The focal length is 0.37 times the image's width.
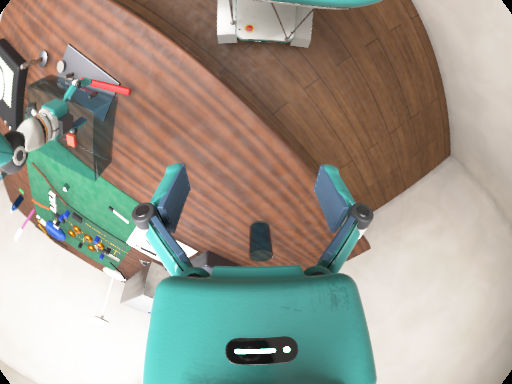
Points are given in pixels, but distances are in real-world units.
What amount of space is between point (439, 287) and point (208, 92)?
2.156 m

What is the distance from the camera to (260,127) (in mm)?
520

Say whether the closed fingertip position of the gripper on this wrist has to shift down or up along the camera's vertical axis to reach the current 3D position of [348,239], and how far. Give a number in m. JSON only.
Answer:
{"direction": "down", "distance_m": 0.035}

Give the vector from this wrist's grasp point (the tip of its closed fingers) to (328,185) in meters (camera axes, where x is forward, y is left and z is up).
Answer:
(-0.020, -0.049, -0.008)

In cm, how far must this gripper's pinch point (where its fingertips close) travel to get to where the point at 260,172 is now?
49.5

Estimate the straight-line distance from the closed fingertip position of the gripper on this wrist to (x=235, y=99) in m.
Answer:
0.406

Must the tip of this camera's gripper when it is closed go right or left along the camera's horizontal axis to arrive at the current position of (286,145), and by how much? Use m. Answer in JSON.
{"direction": "right", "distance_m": 0.097}

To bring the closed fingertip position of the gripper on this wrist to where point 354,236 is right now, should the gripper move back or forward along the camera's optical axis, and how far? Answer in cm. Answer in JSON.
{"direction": "back", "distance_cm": 4.6}

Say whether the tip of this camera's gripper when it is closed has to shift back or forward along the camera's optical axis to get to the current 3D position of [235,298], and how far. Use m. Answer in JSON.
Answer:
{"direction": "back", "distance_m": 0.087}

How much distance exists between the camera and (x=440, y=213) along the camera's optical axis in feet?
4.146

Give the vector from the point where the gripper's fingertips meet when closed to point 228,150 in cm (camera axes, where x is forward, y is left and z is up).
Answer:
(43.2, 8.3, 11.7)

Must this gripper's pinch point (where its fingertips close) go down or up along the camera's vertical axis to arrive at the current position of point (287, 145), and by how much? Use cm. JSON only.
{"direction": "up", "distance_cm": 13.3}

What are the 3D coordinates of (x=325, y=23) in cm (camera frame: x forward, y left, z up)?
(76.9, -42.7, 103.6)

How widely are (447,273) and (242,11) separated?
2438 millimetres

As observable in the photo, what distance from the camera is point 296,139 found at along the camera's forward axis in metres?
1.339

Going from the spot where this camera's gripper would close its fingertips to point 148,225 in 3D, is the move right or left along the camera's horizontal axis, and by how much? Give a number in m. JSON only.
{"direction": "left", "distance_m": 0.055}

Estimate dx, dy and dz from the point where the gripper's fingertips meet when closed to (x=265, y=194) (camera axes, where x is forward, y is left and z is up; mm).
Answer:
(558, -37, -21)

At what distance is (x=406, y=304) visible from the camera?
1111 mm

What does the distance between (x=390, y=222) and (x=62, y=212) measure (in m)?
2.890

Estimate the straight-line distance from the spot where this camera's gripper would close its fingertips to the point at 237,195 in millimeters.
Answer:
563
